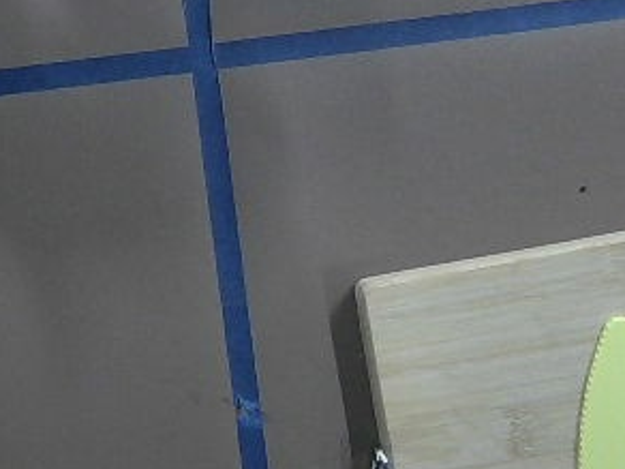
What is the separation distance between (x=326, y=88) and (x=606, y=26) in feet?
0.361

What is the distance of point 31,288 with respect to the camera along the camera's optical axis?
370 millimetres

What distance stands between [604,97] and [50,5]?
214 millimetres

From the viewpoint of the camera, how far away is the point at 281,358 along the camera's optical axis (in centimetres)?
38.0

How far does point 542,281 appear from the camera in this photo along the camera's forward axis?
0.376 meters

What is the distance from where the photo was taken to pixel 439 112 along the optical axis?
384mm

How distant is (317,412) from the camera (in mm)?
382

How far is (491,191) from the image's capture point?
0.387m

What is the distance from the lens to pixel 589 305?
0.378m

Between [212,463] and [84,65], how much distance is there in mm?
159

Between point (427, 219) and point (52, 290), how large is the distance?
145mm

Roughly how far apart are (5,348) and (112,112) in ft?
0.321

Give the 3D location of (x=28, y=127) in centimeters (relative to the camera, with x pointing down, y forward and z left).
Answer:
(-4.0, 36.8, 10.7)

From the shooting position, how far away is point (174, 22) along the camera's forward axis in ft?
1.223

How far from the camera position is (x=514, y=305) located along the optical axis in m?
0.376

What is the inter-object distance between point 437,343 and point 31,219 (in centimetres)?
15.9

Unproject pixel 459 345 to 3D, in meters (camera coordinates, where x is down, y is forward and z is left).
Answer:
(0.041, 0.374, -0.054)

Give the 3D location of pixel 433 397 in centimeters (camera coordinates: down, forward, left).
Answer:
(6.0, 37.4, -4.4)
